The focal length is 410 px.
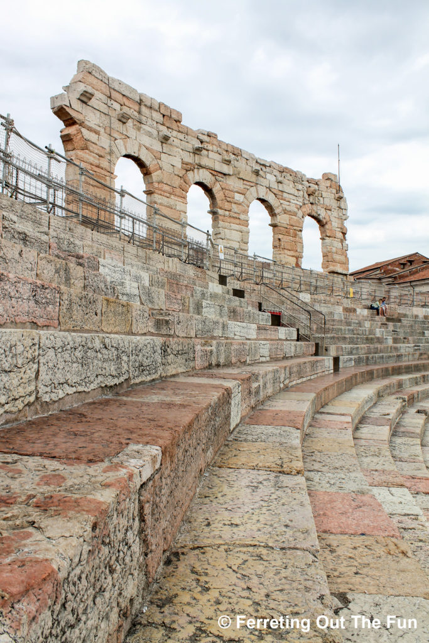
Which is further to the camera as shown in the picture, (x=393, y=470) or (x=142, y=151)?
(x=142, y=151)

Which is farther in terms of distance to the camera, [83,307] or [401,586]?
[83,307]

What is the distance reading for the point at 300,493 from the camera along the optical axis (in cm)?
216

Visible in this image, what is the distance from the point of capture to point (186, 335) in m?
5.22

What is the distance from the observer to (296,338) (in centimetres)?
962

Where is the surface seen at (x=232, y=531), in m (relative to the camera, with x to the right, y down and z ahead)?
(0.08, 0.91, 1.80)

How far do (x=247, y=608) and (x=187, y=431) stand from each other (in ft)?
2.68

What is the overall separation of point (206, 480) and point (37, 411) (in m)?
1.01

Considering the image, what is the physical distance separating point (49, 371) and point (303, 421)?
2.52m

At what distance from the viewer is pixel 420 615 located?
5.10 ft

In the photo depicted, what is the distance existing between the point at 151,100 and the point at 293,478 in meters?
14.4

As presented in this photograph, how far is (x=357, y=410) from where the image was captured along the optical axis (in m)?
5.60

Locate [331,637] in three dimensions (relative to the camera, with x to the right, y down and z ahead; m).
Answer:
(0.34, 0.92, 1.21)

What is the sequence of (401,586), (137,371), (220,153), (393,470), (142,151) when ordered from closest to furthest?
(401,586), (137,371), (393,470), (142,151), (220,153)

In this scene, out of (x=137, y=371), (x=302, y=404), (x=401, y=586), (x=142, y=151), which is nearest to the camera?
(x=401, y=586)

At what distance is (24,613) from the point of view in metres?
0.76

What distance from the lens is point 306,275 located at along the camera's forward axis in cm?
1725

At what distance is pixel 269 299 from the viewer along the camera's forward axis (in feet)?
37.1

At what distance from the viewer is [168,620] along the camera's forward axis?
128 centimetres

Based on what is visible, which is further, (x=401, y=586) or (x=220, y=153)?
(x=220, y=153)

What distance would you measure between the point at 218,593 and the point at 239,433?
1.92 meters

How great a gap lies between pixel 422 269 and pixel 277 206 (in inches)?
858

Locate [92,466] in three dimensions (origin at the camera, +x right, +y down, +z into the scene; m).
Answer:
(-0.41, 0.49, 1.40)
